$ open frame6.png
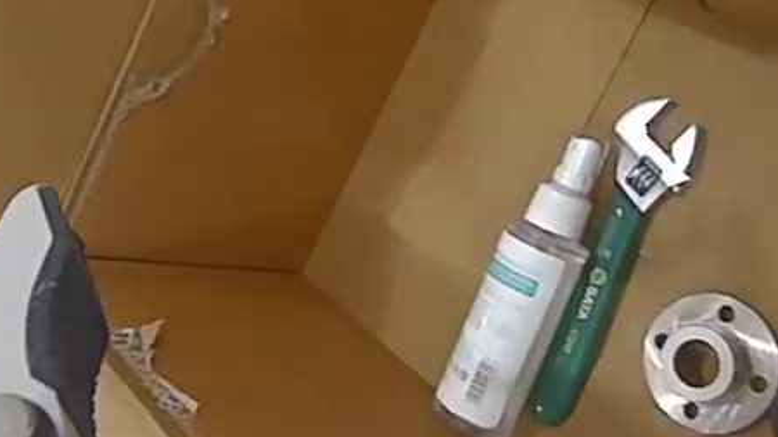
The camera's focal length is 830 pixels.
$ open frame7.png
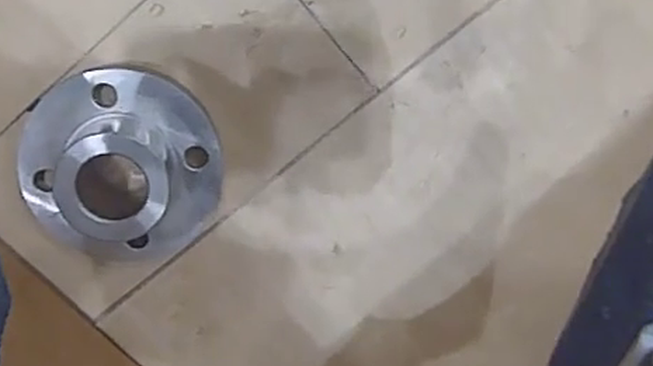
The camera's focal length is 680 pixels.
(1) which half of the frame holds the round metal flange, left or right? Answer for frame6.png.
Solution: Right
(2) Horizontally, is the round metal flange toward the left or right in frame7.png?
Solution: Left
